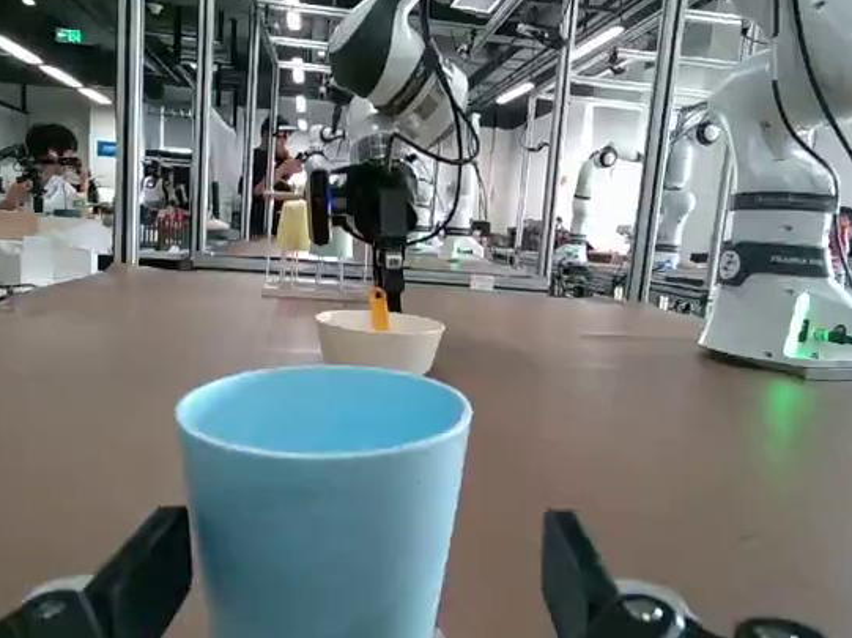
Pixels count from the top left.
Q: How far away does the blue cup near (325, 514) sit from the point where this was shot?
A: 12.5 cm.
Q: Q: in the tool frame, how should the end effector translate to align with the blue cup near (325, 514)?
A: 0.7 cm to the left, 1.4 cm up.
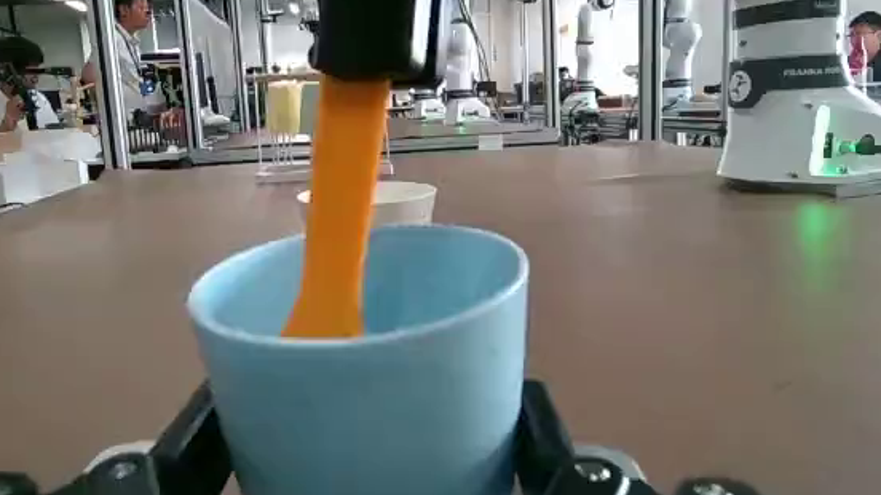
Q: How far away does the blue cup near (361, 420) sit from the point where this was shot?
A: 10.4 cm.
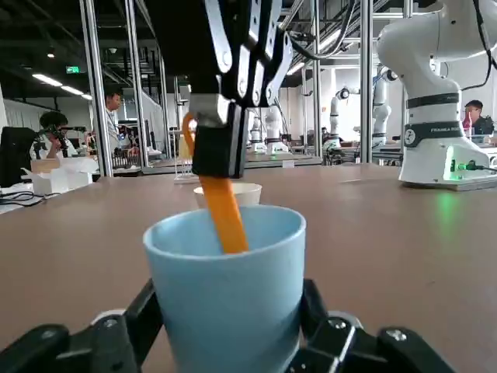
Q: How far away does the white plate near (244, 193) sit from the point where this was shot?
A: 48.6 cm.
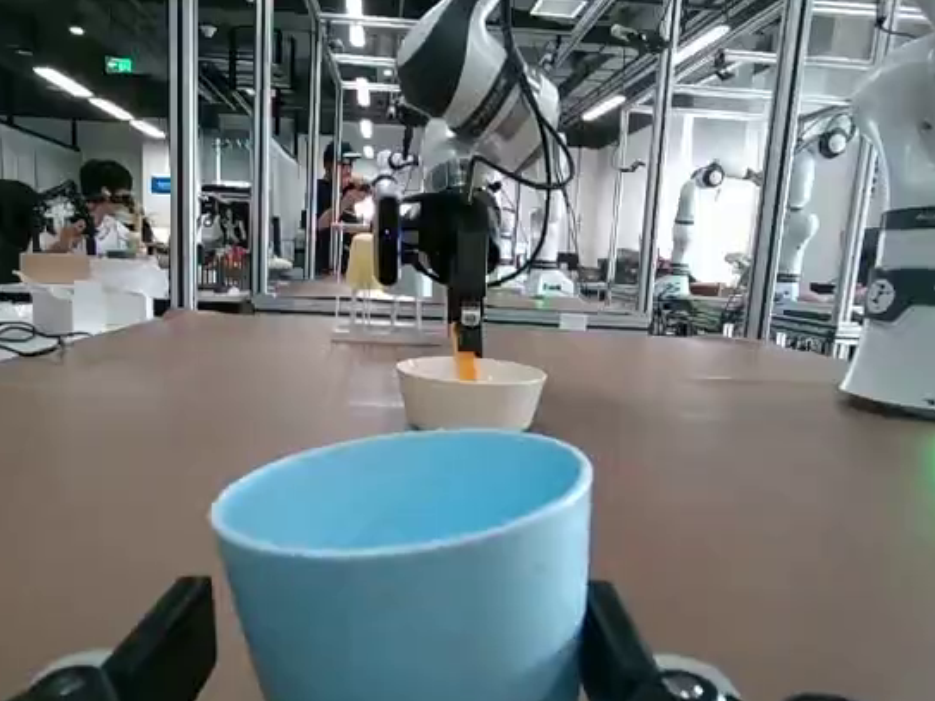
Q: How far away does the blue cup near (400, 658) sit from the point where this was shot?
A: 10.5 cm.
